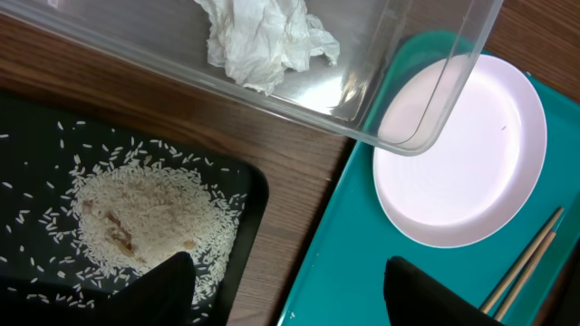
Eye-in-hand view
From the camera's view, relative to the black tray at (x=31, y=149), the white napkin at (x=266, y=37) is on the right.
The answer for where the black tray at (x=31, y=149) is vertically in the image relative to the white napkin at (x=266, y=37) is down.
